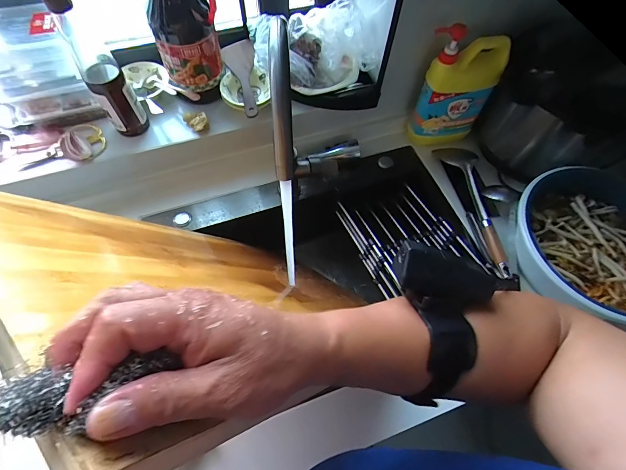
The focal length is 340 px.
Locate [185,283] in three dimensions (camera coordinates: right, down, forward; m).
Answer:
(-0.146, 0.055, 0.387)

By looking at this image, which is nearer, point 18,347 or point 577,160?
point 18,347

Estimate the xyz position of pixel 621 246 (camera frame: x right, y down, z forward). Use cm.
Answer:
(56.6, 2.0, 61.7)

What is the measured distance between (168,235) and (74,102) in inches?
14.05

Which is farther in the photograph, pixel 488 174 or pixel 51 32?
pixel 488 174

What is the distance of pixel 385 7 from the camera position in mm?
635

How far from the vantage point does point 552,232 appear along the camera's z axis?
0.642 meters

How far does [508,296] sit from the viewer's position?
268 mm

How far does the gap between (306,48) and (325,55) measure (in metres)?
0.042

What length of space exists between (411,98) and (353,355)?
676 millimetres

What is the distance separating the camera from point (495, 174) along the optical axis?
2.437 feet

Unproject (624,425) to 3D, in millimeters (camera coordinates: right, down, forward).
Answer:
(176, 107, 190)

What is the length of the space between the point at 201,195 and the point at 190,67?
0.289 meters

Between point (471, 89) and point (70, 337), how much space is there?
2.379ft

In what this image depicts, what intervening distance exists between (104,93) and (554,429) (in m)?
0.725

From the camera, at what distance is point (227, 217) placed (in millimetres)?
721

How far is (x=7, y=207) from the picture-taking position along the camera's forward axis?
14.12 inches

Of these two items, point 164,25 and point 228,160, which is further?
point 228,160

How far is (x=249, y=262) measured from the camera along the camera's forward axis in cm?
61.6

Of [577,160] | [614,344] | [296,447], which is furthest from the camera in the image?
[577,160]

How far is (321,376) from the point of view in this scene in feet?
0.679

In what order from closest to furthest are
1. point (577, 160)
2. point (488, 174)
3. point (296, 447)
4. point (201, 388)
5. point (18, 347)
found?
1. point (201, 388)
2. point (18, 347)
3. point (296, 447)
4. point (577, 160)
5. point (488, 174)

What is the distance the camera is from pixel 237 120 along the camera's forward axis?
68.0cm
